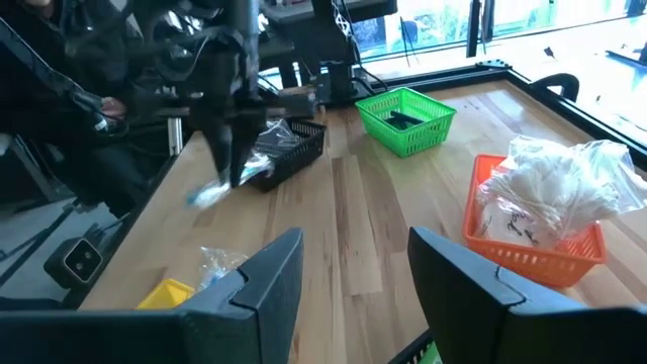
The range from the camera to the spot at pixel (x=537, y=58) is 299 cm.
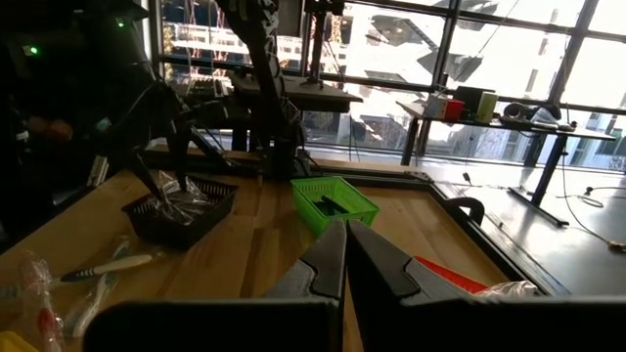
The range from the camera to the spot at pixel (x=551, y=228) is 262 cm.
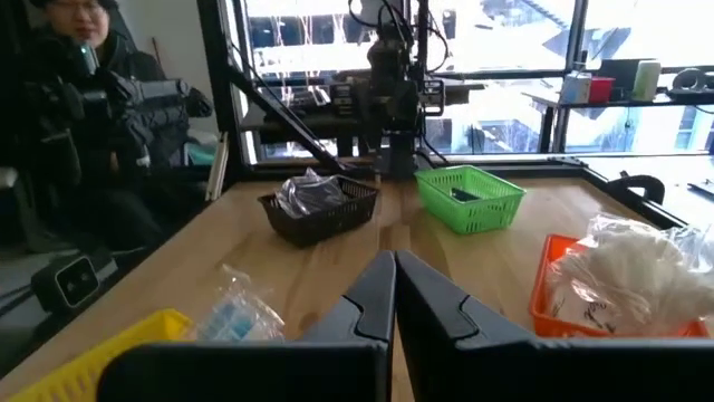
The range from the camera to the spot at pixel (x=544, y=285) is 32 cm.
